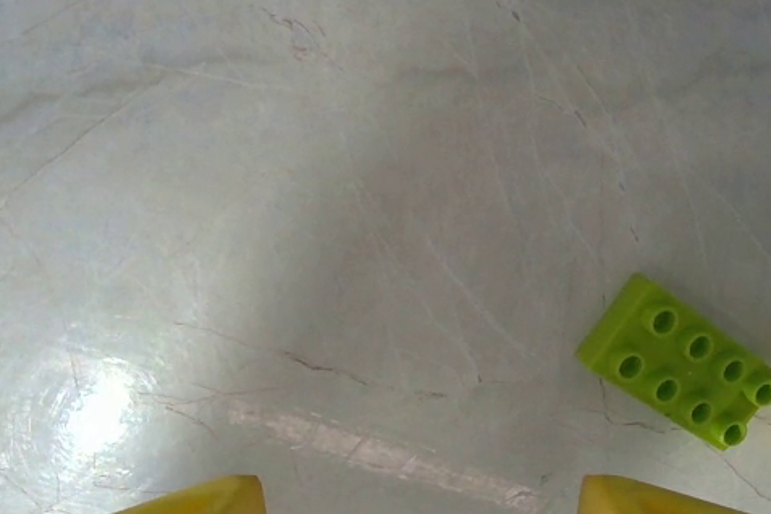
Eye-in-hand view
If the studs-up lime brick at <653, 345> is the target, which direction of camera turn would worsen the aim, left or right? Answer in JSON.
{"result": "left"}
If the wrist turned the camera toward the studs-up lime brick at <653, 345>, would it be turning left or right? Answer in JSON.
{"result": "right"}
